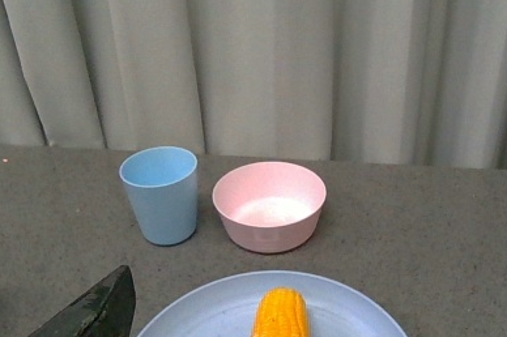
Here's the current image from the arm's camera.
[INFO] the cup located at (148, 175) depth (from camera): 563 millimeters.
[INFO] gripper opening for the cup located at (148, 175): 68 millimeters.
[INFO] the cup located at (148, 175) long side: 106 millimeters.
